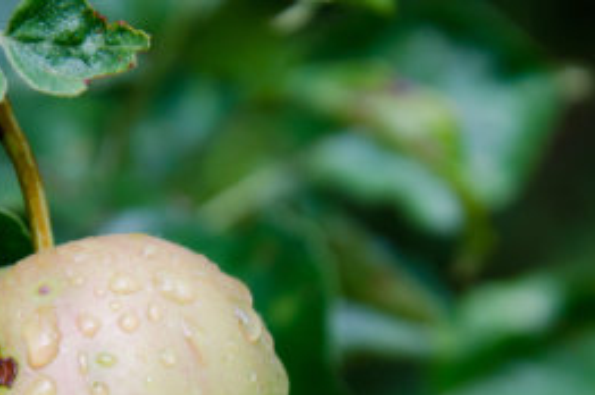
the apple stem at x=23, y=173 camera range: 30.2 cm
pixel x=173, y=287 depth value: 30.0 cm
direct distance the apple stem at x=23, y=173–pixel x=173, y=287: 2.4 cm
